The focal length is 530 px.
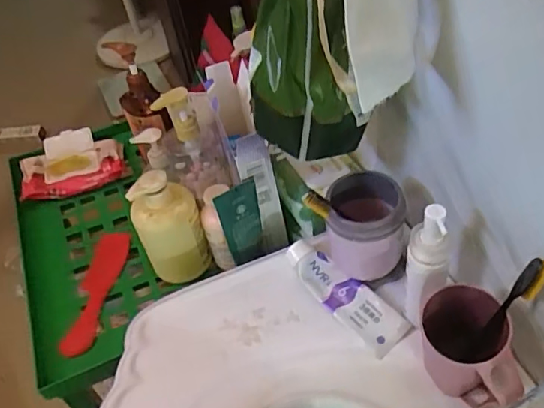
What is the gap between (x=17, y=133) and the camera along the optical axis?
213.3 centimetres

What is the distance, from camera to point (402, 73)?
0.428 metres

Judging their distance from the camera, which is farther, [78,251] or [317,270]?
[78,251]

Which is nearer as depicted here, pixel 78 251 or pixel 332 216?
pixel 332 216

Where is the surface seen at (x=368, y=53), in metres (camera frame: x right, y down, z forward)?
(0.073, -0.115, 0.403)

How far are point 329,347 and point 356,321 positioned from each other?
0.143 feet

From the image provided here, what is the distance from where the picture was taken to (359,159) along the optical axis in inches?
27.72

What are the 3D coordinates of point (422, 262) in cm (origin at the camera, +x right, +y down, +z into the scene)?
(14.5, 5.7, 50.6)

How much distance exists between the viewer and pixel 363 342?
0.589 metres

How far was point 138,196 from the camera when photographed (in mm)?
692

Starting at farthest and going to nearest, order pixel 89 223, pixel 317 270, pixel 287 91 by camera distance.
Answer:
pixel 89 223 → pixel 317 270 → pixel 287 91

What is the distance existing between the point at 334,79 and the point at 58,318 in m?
0.545

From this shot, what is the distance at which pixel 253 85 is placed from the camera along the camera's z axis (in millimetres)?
540

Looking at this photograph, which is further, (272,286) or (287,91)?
(272,286)

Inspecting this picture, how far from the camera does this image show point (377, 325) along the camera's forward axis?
23.41 inches

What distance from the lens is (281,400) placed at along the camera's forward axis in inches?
22.15

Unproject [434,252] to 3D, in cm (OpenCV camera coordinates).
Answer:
(15.5, 4.6, 49.7)

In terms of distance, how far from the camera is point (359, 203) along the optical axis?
63.2cm

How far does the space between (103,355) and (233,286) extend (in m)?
0.206

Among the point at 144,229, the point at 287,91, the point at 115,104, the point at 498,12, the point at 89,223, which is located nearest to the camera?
the point at 498,12

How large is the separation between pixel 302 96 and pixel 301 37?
0.060m

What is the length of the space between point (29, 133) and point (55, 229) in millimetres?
1397
